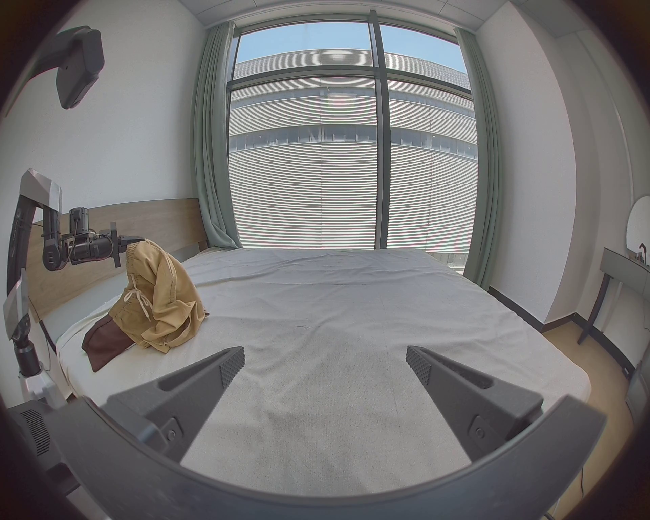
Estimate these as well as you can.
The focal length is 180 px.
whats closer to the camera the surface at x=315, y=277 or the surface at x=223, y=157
surface at x=315, y=277
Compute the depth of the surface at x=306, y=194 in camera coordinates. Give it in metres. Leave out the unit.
1.447
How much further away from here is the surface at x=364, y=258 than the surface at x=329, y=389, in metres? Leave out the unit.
0.877
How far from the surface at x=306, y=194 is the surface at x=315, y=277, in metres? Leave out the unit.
0.863
